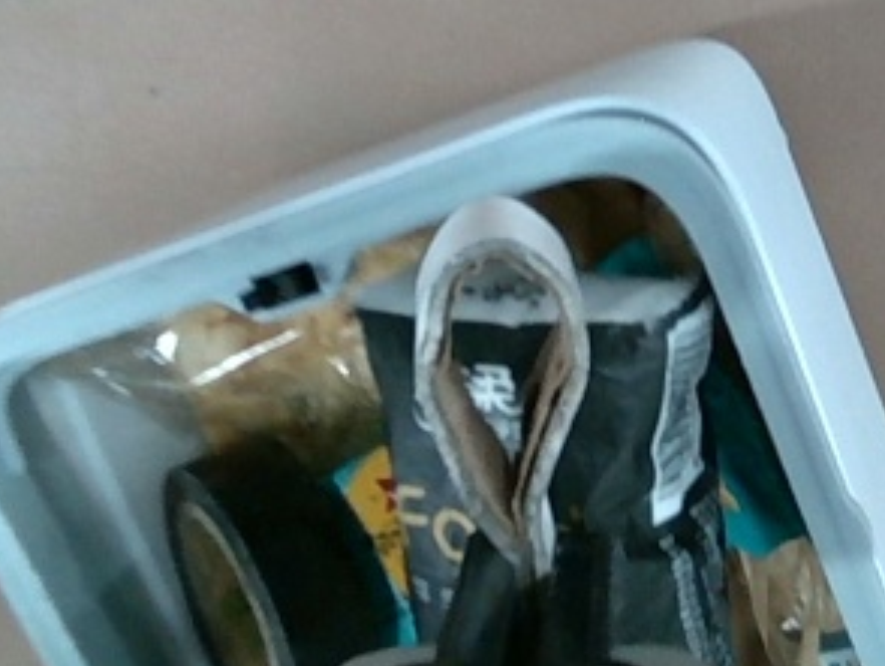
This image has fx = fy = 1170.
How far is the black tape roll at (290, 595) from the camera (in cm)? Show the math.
Real span ≈ 3.5 cm
Opposite edges: (193, 615), (367, 539)
Span in pixels = √((367 − 193)² + (615 − 539)²) = 190 px
Depth = focal length × real span / span in pixels = 1170 × 3.5 / 190 = 21.6 cm
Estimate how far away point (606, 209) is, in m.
0.200
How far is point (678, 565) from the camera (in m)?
0.183
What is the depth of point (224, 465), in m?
0.220
